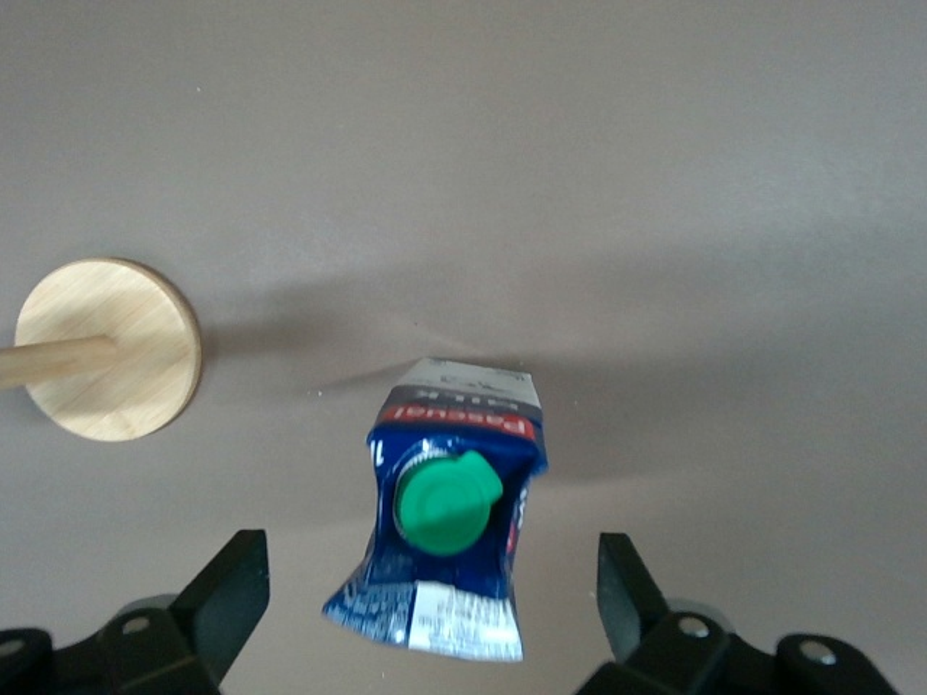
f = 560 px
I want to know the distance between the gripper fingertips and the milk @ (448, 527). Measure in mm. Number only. 17
